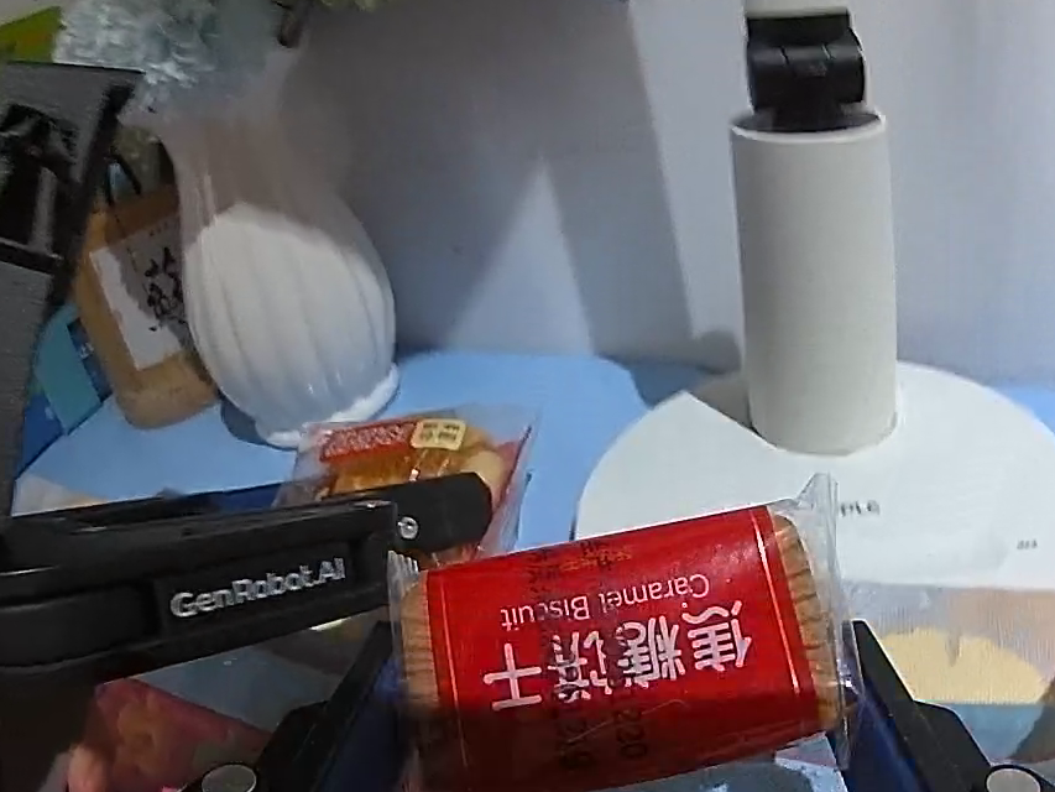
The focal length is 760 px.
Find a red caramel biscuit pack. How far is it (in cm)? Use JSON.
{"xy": [620, 663], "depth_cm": 9.9}
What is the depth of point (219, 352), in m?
0.29
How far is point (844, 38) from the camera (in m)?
0.18
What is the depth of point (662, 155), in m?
0.28
